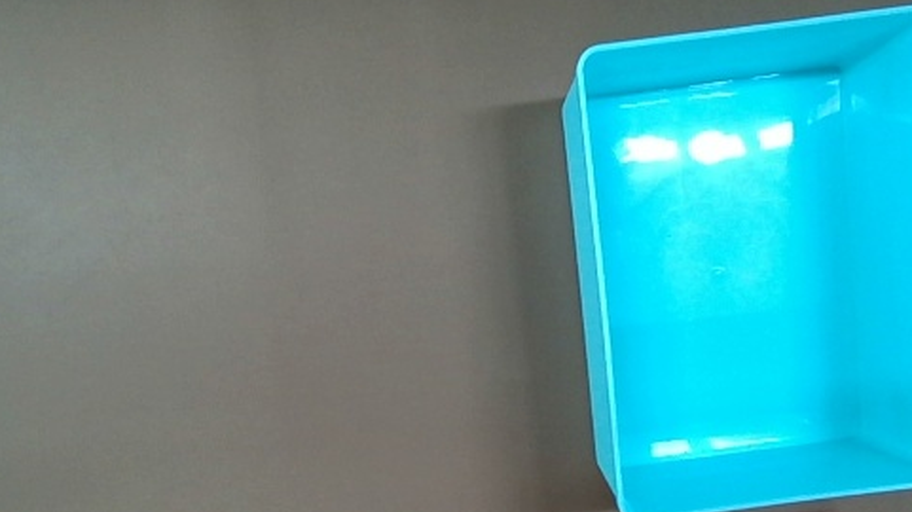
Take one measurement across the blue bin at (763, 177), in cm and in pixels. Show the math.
Physical span ≈ 32.1 cm
Edge pixels: (751, 27), (797, 499)
Span in the image = √((797 - 751)² + (499 - 27)²) = 474 px
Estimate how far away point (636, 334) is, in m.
0.594
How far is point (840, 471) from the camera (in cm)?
53.8
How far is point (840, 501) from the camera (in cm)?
61.0
